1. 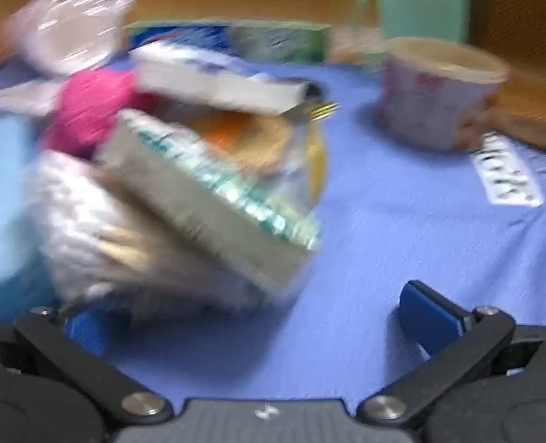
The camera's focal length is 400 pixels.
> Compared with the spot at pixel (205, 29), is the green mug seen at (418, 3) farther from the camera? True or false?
false
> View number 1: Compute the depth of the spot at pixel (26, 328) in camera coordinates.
about 77 mm
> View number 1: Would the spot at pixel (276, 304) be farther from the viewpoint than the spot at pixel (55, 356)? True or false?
true
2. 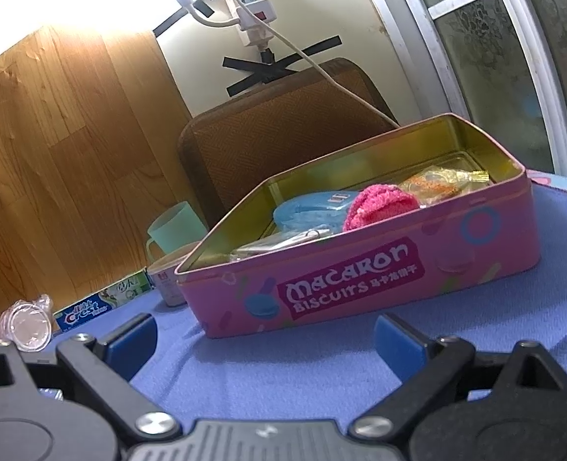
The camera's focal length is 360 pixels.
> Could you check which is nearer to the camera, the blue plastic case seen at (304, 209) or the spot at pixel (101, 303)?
the blue plastic case seen at (304, 209)
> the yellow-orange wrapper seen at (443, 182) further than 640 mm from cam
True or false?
false
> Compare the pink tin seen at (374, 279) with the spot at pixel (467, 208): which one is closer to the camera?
the spot at pixel (467, 208)
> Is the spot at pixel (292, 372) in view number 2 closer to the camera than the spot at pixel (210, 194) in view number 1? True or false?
false
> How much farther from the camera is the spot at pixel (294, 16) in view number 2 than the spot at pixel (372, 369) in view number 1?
459 mm
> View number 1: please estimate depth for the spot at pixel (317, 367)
about 137 mm
